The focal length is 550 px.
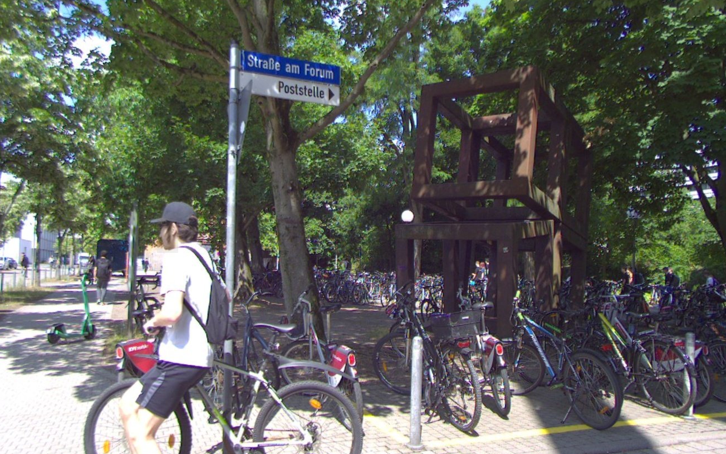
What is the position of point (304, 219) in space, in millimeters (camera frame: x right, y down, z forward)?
(-5080, -605, 46916)

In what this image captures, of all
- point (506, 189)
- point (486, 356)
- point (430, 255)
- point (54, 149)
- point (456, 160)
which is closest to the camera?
point (486, 356)

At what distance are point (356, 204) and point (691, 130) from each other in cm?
2924

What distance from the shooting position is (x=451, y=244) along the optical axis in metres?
11.9

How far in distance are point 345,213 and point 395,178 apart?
26.3 feet

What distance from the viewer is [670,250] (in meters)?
33.5

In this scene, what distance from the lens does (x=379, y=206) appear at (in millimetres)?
37188

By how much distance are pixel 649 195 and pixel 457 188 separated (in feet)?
26.1

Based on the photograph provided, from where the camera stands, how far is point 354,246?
40.7 meters

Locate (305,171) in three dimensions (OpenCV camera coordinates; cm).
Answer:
(-162, -150, 1536)

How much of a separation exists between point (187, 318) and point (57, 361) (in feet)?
20.1

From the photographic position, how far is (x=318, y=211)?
47.8 meters

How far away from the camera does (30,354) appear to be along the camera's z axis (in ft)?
27.0

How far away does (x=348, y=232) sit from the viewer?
38.1m

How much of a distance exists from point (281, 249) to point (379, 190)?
28.4 metres

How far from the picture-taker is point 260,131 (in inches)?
297

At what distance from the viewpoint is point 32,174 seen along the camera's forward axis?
1847 cm

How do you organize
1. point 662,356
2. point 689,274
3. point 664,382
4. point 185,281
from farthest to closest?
point 689,274, point 664,382, point 662,356, point 185,281

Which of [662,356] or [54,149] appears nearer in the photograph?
[662,356]

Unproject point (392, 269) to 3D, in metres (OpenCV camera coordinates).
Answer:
(0.53, 0.76, 10.25)

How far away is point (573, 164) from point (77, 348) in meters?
11.3

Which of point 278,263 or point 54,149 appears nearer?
point 278,263

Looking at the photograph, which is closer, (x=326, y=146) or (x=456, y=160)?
(x=456, y=160)
